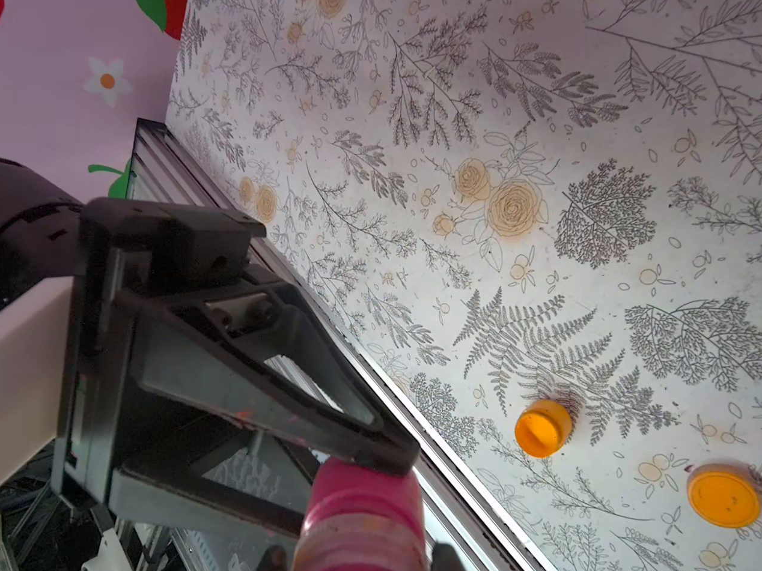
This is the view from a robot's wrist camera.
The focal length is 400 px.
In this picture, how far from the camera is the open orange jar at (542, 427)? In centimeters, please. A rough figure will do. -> About 28 centimeters.
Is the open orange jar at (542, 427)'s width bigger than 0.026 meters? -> Yep.
